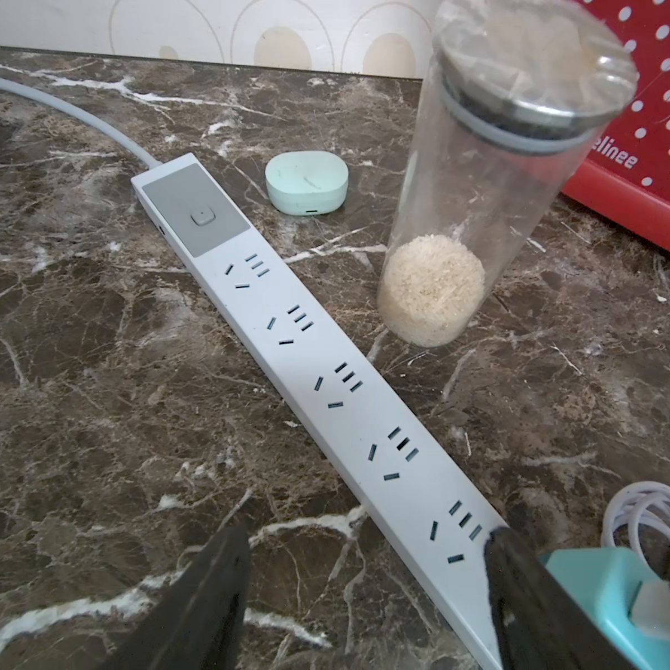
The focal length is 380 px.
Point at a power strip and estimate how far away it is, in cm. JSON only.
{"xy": [426, 506], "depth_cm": 17.4}
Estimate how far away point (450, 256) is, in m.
0.17
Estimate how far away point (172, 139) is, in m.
0.30
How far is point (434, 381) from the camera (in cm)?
23.5
